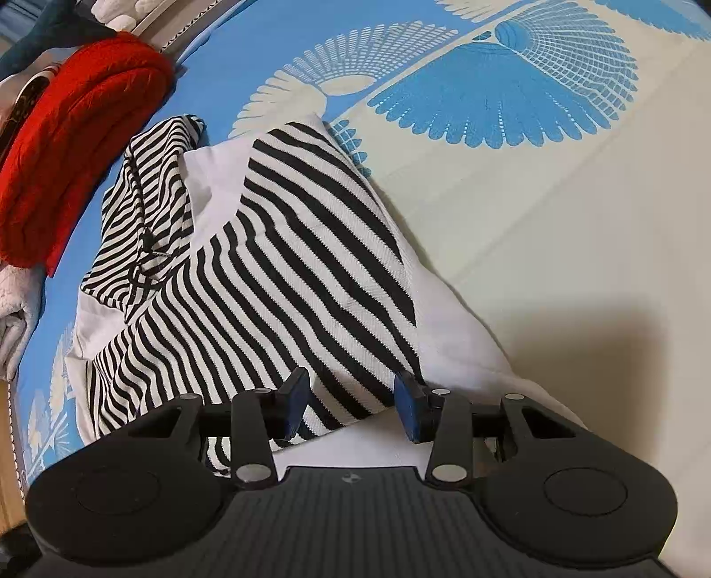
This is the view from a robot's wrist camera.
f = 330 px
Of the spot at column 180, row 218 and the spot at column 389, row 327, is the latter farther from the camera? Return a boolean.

false

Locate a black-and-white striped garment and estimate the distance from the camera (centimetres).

column 288, row 267, 20.3 cm

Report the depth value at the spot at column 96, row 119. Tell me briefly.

It's roughly 40.6 cm from the lens.

